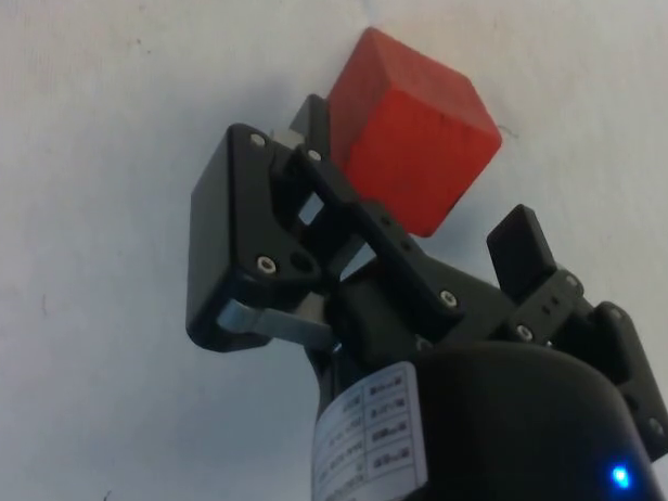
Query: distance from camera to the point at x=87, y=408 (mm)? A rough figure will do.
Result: 371 millimeters or so.
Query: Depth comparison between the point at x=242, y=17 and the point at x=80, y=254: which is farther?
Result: The point at x=80, y=254 is further away.
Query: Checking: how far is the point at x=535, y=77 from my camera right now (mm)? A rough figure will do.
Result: About 273 millimeters from the camera.
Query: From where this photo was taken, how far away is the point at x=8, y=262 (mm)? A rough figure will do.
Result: Its depth is about 301 millimeters.
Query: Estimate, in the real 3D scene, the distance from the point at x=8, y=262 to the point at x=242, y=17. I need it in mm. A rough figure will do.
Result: I'd say 156 millimeters.
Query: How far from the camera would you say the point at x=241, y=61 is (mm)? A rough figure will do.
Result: The camera is 253 millimeters from the point at x=241, y=61.
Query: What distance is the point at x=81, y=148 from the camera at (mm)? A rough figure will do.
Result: Roughly 268 millimeters.
